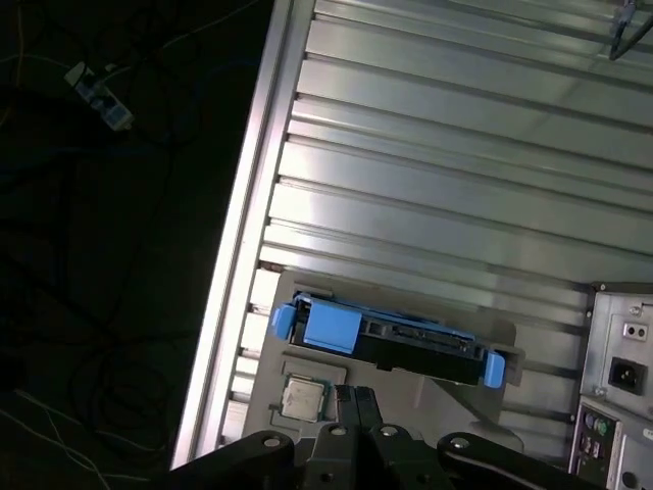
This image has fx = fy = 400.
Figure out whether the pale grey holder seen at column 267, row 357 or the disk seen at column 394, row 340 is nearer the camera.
The disk is nearer.
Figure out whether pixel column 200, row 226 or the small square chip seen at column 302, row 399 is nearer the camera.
The small square chip seen at column 302, row 399 is nearer.
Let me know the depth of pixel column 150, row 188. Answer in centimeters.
116 centimeters.
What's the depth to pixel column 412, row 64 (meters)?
Its depth is about 0.37 meters.
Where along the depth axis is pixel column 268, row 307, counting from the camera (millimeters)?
Maybe 363 millimeters.
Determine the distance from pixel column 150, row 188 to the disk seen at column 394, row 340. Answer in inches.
44 inches
